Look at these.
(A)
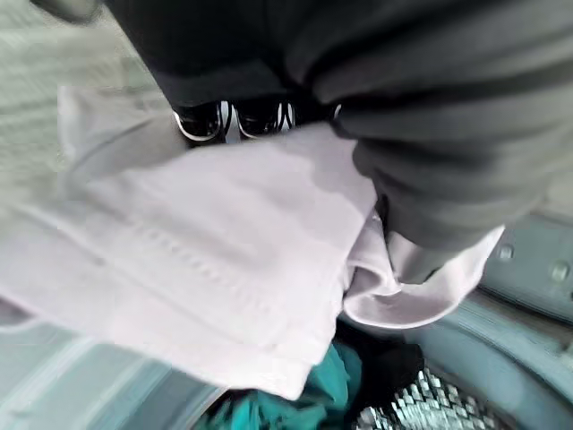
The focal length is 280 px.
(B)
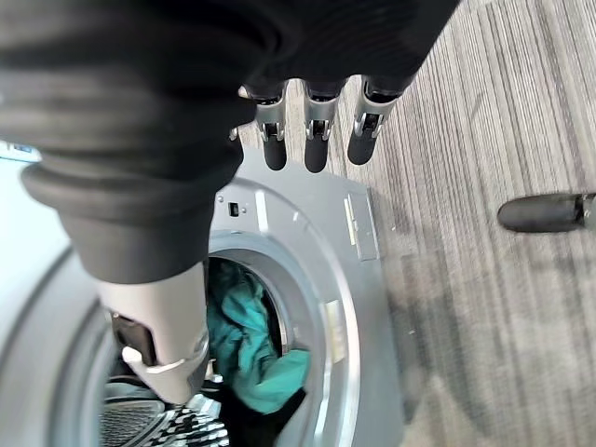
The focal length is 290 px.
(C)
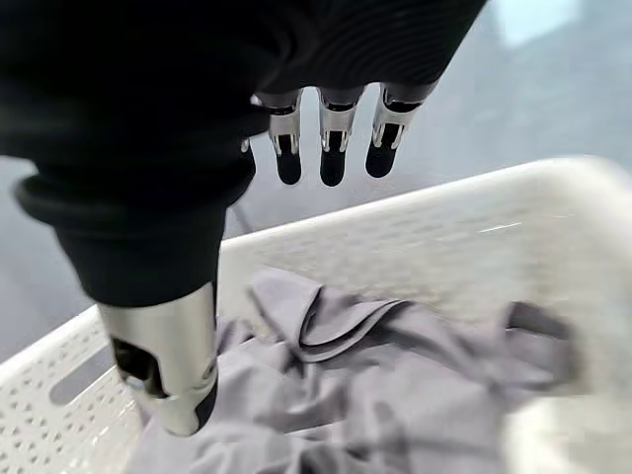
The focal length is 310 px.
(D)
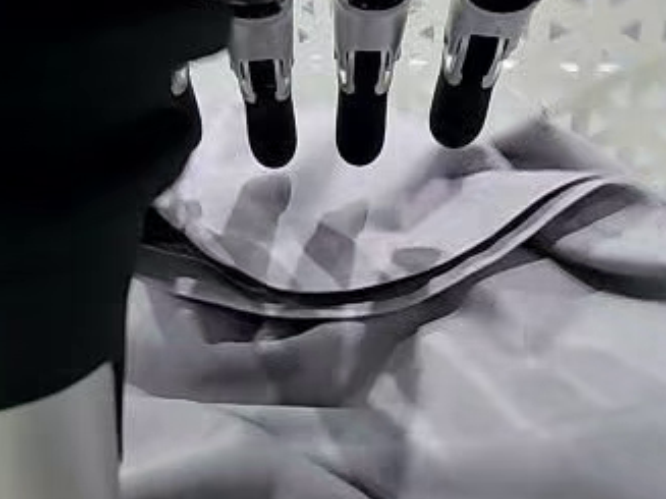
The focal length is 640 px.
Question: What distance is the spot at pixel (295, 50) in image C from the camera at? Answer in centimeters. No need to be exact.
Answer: approximately 6cm

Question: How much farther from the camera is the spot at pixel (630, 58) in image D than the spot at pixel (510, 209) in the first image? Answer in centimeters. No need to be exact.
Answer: 14cm

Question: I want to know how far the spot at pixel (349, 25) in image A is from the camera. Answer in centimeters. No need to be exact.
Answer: approximately 5cm

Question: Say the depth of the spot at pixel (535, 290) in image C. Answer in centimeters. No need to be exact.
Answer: approximately 23cm

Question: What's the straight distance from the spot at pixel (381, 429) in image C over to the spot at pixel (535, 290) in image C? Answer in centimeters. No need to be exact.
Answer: approximately 15cm

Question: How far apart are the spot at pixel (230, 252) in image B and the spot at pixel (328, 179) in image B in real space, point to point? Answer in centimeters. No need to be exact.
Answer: approximately 25cm

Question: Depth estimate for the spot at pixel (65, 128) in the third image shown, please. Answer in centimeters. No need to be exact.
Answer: approximately 5cm

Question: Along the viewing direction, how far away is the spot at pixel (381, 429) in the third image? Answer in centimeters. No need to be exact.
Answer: approximately 20cm

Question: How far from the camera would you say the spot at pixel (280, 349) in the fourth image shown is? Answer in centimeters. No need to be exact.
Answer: approximately 18cm

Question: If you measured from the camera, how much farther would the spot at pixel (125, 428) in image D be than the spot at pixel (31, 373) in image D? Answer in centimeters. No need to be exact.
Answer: approximately 9cm

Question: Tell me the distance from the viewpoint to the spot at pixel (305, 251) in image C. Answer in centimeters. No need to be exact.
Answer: approximately 29cm

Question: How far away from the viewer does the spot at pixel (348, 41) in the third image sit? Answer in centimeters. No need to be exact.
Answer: approximately 7cm

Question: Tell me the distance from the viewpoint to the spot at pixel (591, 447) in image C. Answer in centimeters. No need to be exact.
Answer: approximately 17cm

